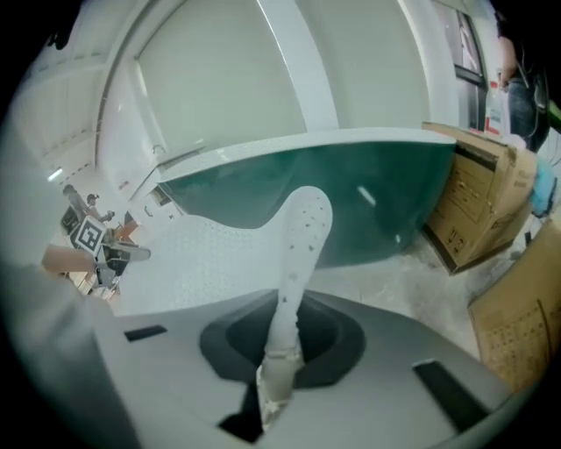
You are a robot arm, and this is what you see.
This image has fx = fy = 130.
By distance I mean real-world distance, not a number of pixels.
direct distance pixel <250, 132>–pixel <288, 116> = 34.8 centimeters
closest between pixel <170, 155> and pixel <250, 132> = Pixel <170, 155>
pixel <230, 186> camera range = 32.5 centimeters
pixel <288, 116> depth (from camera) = 83.1 centimeters
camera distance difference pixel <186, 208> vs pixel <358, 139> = 18.3 centimeters
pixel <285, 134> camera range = 92.3 centimeters
